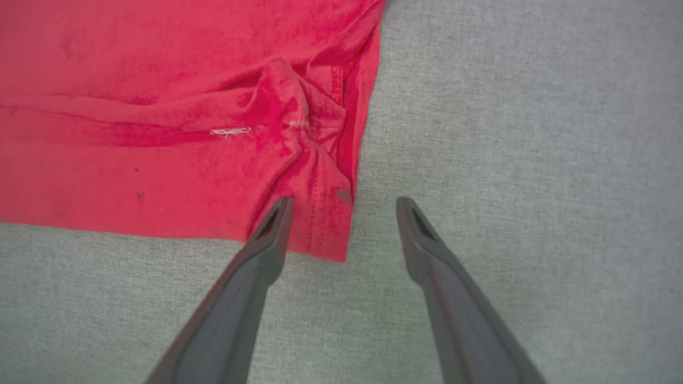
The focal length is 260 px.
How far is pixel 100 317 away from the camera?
0.451ft

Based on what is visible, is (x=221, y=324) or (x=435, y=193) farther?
(x=435, y=193)

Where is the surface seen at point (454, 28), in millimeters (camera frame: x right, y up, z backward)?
(64, 90, -144)

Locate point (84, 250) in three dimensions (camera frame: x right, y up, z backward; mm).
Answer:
(-138, -33, -137)

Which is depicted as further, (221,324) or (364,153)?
(364,153)

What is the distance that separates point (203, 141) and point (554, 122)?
0.615 feet

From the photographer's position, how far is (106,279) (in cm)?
13.7

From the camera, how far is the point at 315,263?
0.446 feet

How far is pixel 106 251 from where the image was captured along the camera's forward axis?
13.6cm

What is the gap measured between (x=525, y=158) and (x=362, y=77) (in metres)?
0.10

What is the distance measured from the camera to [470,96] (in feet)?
0.46

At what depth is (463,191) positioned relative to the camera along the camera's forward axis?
138 mm

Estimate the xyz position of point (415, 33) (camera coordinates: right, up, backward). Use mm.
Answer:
(41, 85, -143)

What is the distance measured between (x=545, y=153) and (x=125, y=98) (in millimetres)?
226

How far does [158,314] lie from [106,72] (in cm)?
13.3

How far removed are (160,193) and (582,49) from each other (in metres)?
0.25

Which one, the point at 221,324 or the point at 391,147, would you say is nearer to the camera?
the point at 221,324

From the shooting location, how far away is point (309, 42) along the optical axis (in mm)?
136

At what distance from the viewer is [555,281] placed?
13.8 cm

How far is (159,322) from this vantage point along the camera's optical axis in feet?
0.45

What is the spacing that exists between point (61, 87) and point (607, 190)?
307mm
